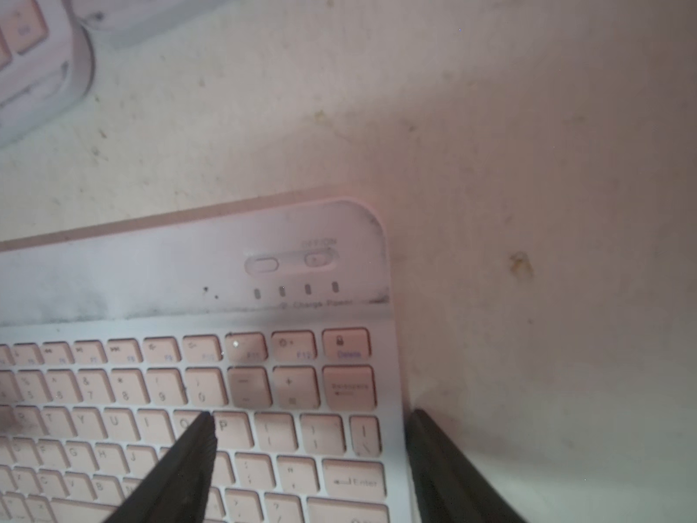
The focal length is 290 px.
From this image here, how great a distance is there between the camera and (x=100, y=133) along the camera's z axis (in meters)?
0.083

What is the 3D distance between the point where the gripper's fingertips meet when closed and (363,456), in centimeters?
1.8

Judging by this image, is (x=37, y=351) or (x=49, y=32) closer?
(x=49, y=32)

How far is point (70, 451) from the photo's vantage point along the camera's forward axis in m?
0.118

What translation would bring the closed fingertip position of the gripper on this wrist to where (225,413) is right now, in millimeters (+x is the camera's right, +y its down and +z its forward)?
(-32, 0, 5)

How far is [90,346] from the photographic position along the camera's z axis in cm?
10.2

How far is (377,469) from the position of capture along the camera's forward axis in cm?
9.6

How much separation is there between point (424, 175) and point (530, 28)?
3.6 cm

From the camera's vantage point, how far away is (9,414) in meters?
0.117

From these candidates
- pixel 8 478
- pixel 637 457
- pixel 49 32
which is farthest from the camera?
pixel 8 478

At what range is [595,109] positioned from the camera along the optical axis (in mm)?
76

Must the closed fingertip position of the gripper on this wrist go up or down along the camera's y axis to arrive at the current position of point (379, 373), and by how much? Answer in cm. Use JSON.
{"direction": "up", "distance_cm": 1.9}

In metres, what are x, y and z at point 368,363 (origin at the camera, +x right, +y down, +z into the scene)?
(0.005, 0.028, 0.089)

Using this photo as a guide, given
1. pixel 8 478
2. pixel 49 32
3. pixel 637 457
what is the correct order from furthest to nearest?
1. pixel 8 478
2. pixel 637 457
3. pixel 49 32

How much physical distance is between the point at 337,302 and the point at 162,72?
80 millimetres

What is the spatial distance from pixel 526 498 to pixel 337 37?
14.3 centimetres

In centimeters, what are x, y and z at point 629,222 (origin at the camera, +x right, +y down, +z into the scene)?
(6.8, -0.9, 8.2)

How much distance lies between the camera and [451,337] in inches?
3.68

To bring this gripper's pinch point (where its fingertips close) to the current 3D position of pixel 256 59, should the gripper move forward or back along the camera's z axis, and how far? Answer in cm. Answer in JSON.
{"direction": "back", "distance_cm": 1.8}

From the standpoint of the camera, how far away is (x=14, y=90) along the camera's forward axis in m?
0.082

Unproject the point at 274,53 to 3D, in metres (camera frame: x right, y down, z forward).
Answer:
(-0.020, -0.052, 0.076)

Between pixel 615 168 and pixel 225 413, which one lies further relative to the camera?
pixel 225 413

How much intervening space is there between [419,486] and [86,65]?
15.6 cm

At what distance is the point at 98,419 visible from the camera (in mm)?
111

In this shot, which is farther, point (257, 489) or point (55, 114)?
point (257, 489)

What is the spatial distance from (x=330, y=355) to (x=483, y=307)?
4.6 cm

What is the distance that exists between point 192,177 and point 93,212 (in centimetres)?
4.0
